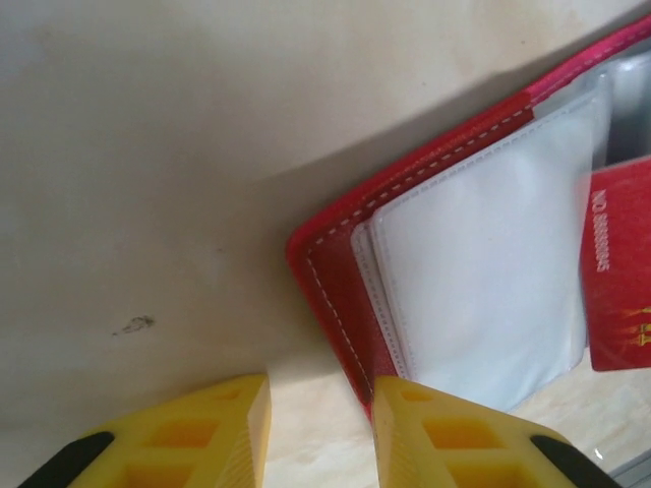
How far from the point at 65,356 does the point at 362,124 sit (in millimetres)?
68

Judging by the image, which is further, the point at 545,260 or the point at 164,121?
the point at 545,260

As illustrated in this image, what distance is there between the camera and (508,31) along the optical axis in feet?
0.254

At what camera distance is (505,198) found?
84 mm

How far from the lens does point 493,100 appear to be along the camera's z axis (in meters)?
0.083

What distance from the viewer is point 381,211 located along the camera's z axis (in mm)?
73

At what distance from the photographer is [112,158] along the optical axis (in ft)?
0.196

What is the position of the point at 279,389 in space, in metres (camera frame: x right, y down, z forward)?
(-0.009, 0.034, 0.095)

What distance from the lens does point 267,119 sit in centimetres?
6.6

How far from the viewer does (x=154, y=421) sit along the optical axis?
0.222 ft

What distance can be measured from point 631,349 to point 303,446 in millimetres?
102

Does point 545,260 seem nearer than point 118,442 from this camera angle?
No

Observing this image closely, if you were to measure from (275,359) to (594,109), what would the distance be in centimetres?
8.8

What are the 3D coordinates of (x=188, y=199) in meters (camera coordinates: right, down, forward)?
(-0.022, -0.008, 0.067)

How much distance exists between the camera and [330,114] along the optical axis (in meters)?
0.070

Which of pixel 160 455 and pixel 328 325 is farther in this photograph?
pixel 328 325

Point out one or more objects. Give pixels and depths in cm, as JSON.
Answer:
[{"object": "card", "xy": [615, 264], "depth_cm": 10.2}]

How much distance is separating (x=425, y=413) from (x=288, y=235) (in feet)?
0.135
